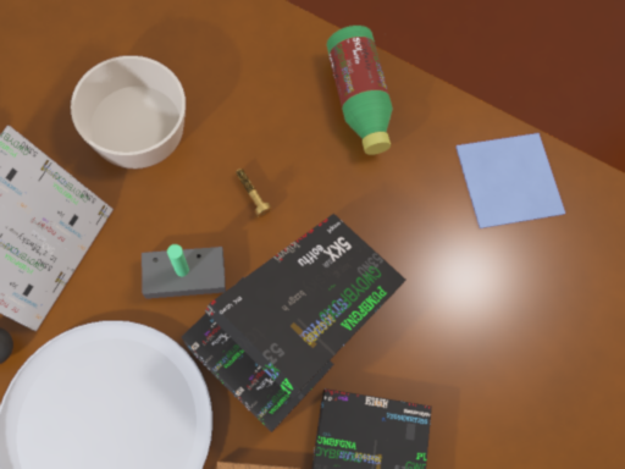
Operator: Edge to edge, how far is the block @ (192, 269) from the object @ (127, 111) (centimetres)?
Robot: 10.3 centimeters
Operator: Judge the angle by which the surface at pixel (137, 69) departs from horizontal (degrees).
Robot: 82°
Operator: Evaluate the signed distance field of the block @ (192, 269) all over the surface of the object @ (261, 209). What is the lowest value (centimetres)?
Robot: 5.4 centimeters
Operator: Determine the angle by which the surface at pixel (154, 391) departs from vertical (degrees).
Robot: 90°
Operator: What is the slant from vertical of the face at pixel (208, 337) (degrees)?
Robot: 90°
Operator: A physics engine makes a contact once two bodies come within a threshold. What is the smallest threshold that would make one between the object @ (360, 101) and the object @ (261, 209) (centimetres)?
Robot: 12.4 centimeters
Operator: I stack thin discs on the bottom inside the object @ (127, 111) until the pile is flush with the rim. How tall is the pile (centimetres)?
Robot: 4.7 centimeters
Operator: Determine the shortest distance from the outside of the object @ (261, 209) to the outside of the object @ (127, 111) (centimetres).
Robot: 7.5 centimeters
